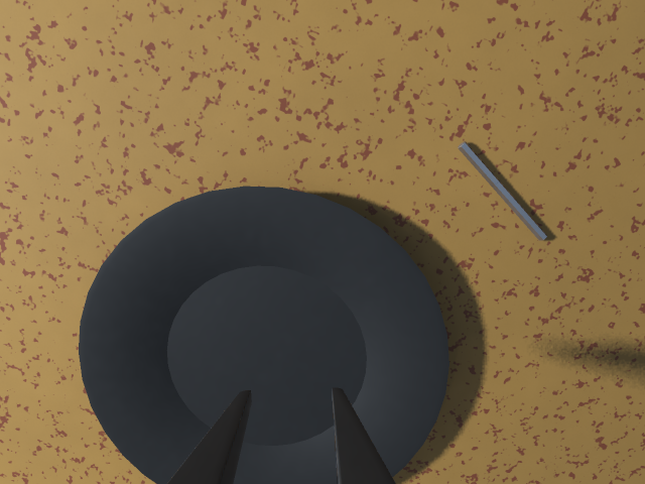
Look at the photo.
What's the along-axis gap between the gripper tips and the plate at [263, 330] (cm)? 7.8 centimeters.
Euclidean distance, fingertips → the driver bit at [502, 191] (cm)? 14.0 centimeters.
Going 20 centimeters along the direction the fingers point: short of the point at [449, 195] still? No.
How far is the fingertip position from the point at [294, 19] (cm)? 16.2 centimeters.
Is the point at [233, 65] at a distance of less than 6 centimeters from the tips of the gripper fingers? No.
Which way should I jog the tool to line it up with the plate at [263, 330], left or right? Left.
